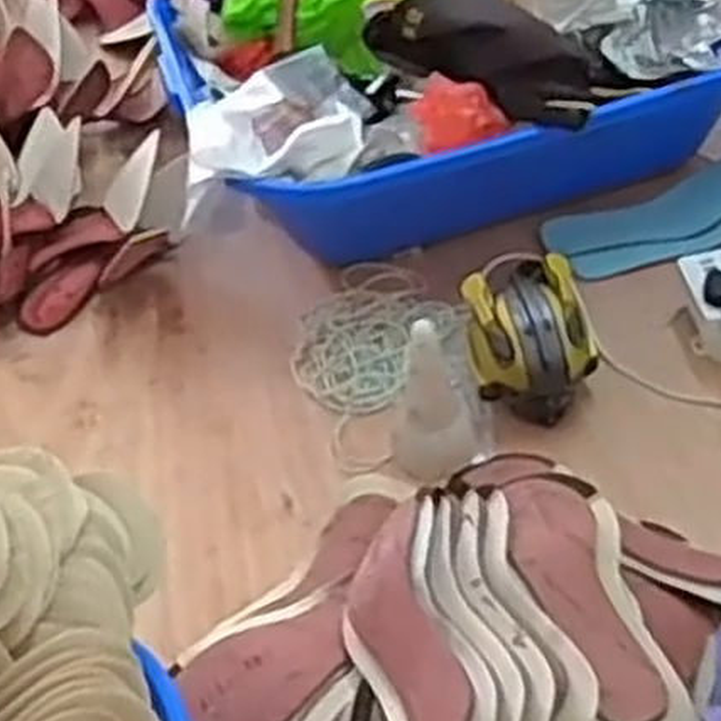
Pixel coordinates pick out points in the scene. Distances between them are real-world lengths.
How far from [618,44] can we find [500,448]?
1.383ft

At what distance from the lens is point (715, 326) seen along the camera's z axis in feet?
3.559

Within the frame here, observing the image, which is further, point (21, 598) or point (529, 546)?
point (529, 546)

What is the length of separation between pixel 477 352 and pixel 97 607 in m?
0.434

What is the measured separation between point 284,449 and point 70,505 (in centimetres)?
37.8

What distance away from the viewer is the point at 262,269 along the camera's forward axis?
1.292 m

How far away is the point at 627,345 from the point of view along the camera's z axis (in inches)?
46.29

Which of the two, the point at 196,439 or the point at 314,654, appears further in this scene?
the point at 196,439

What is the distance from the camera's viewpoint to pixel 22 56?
1.375m

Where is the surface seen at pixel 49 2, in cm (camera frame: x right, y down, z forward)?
(-36.3, -42.1, 147.7)

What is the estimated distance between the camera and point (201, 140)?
1.139 m

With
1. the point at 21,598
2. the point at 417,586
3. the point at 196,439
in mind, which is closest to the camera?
the point at 21,598

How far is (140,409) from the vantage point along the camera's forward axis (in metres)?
1.179

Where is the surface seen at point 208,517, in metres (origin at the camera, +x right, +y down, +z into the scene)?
(-0.122, 0.126, 1.074)

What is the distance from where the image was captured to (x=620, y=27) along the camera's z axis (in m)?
1.210

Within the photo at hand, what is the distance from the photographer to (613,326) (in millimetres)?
1205

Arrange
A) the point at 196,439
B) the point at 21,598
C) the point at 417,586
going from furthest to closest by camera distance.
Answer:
the point at 196,439, the point at 417,586, the point at 21,598

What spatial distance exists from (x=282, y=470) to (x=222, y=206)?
24.8cm

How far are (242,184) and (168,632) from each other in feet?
1.247

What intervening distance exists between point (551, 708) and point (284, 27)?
796 millimetres

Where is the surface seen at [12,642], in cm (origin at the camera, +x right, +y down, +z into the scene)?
(-17.6, 14.1, 68.5)

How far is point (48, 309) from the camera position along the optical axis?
1282mm
